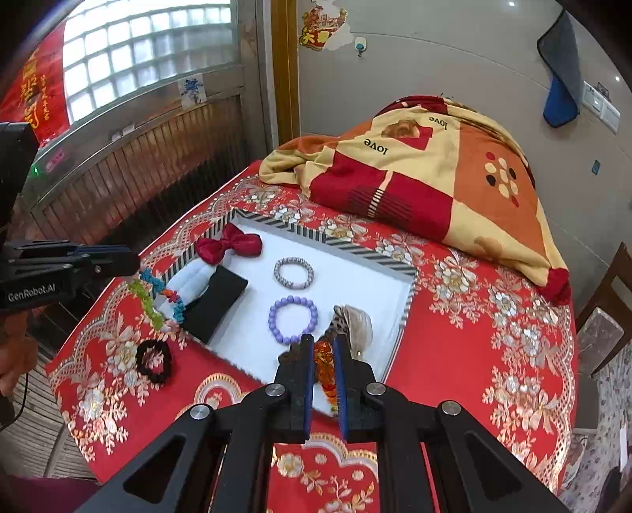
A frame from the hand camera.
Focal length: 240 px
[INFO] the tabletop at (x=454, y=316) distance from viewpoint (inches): 12.3
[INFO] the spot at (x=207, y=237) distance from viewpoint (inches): 13.9
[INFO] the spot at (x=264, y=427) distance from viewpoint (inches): 2.4
